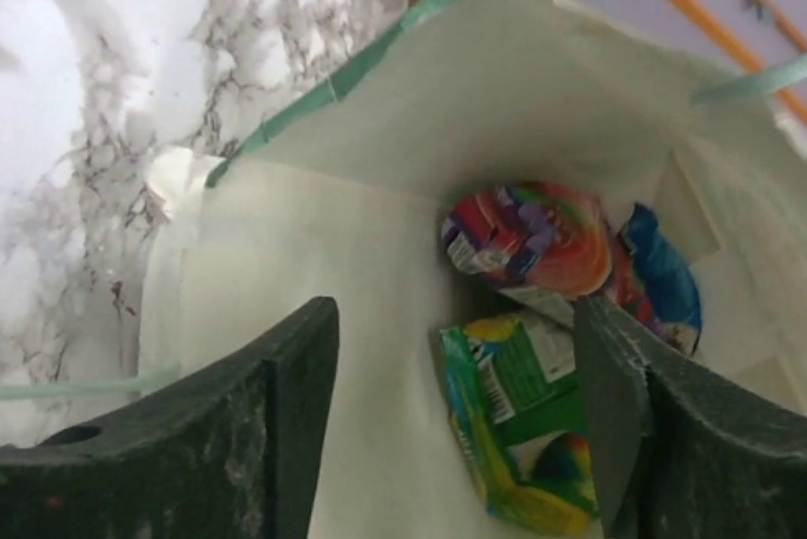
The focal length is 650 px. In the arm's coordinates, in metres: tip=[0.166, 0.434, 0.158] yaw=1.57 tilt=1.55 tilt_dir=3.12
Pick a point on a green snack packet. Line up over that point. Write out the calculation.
Green snack packet: pixel (524, 422)
Going straight down, the gripper lands at: (203, 457)
Error right in the image ≈ 0.134 m
Error up in the image ≈ 0.037 m
Image right, in the arm's axes = (cos(yaw), sin(yaw)) = (cos(1.57), sin(1.57)) = (0.001, 1.000)
Image up, in the arm's axes = (-sin(yaw), cos(yaw)) = (-1.000, 0.001)
Move = error right * image right + error up * image up = 0.134 * (0.001, 1.000) + 0.037 * (-1.000, 0.001) = (-0.037, 0.134) m
Target = tip + move = (0.166, 0.434) + (-0.037, 0.134) = (0.129, 0.568) m
Length of the move = sqrt((-0.037)^2 + 0.134^2) = 0.139 m
Lined up before moving (within 0.02 m)? 0.139 >= 0.02, so no
